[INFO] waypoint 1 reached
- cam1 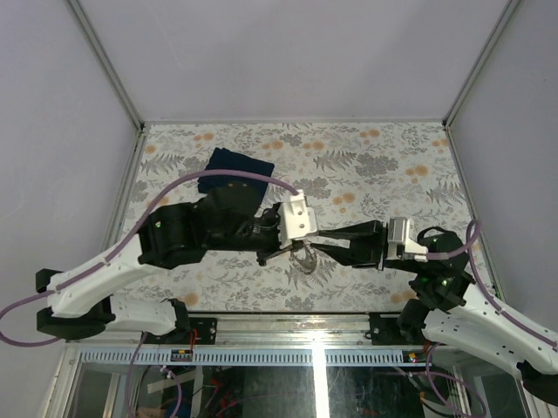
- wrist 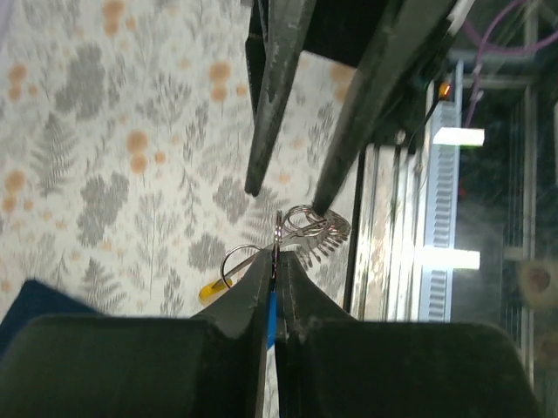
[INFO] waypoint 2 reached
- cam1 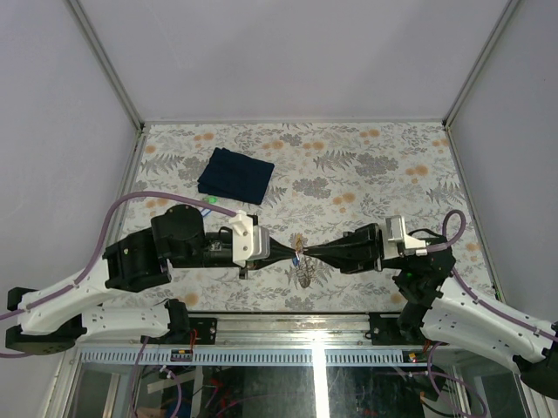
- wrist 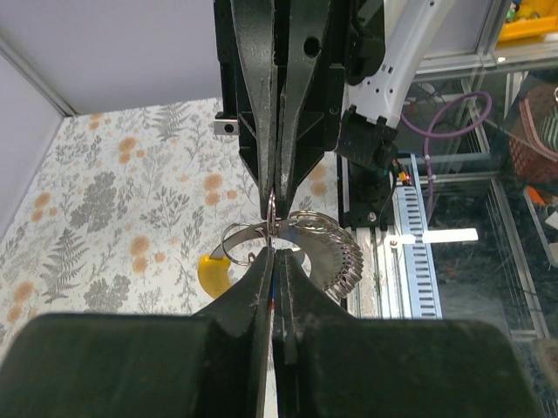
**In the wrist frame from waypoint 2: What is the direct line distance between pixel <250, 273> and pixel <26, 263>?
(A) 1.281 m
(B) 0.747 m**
B

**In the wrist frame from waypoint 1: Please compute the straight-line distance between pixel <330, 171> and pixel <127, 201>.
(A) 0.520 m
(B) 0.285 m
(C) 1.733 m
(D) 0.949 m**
A

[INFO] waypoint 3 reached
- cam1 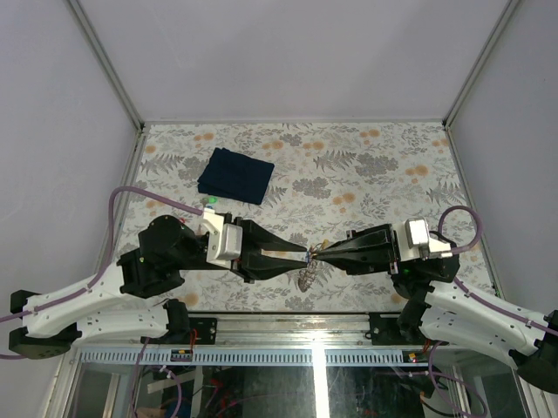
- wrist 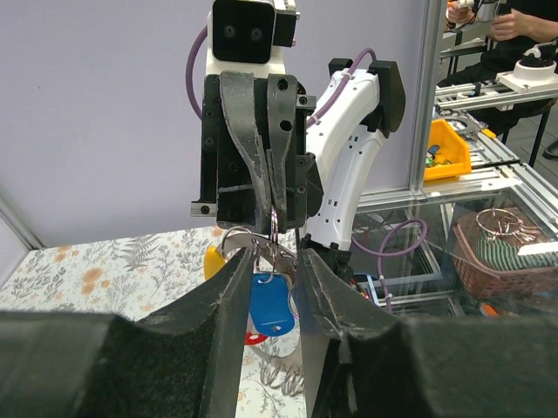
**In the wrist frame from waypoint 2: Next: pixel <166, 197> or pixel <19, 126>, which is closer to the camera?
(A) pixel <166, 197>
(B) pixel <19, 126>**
A

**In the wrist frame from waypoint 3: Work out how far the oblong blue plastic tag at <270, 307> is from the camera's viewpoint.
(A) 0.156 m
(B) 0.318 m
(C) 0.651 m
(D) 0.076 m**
A

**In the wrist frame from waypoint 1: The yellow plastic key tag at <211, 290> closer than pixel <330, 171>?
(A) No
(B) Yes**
A

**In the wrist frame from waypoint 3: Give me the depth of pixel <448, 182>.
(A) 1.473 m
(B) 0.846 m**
B

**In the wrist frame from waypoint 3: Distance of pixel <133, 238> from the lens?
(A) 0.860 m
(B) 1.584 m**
A

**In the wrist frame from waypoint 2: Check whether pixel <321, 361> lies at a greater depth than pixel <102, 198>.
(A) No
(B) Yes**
A

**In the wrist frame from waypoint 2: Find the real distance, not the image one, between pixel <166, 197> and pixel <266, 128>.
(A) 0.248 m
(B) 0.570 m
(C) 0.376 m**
B

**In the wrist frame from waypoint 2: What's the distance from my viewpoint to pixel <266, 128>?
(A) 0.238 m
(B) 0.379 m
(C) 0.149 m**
C

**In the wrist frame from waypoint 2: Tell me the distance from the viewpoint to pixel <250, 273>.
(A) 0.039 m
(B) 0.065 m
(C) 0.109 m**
C

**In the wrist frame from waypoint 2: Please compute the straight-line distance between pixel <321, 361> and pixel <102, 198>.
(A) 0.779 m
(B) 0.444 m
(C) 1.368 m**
A

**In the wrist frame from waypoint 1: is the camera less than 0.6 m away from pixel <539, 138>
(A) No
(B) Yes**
B

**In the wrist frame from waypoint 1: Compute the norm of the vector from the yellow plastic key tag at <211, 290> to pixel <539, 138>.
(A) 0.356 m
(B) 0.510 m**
B

